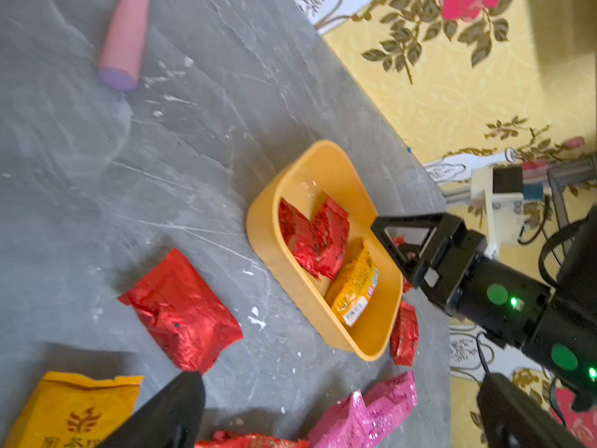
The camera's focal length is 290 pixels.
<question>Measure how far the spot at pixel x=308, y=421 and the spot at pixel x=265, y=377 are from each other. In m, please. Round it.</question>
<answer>0.09</answer>
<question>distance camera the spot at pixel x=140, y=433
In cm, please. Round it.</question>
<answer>8</answer>
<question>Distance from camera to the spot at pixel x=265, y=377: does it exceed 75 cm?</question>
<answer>Nope</answer>
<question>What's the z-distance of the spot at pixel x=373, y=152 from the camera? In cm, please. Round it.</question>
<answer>56</answer>
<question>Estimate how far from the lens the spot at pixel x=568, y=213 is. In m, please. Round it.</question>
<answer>0.65</answer>
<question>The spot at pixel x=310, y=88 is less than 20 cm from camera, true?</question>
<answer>Nope</answer>
